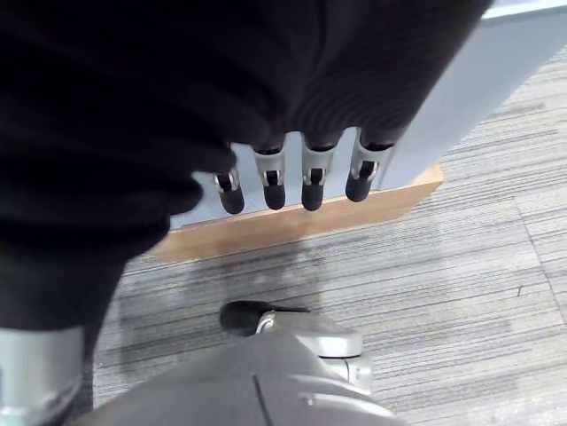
**Question:** Assess if the spot at (530, 326) is at a larger distance from the camera than the spot at (28, 276). Yes or no?
**Answer:** yes

**Question:** Is the camera more than 8.7 inches away from the spot at (390, 322)? Yes or no?
**Answer:** yes

**Question:** Which is nearer to us in this shot, the spot at (559, 84) or the spot at (524, 287)?
**Answer:** spot at (524, 287)

**Question:** Roughly how far is the spot at (524, 287) from the spot at (390, 322) in the actual scene? Use inches.
**Answer:** 9.9

**Question:** Along the viewing direction, how far away is the spot at (396, 270)? Use inches.
**Answer:** 21.1

**Question:** Depth reading at the spot at (286, 347)? Use inches.
**Answer:** 9.2

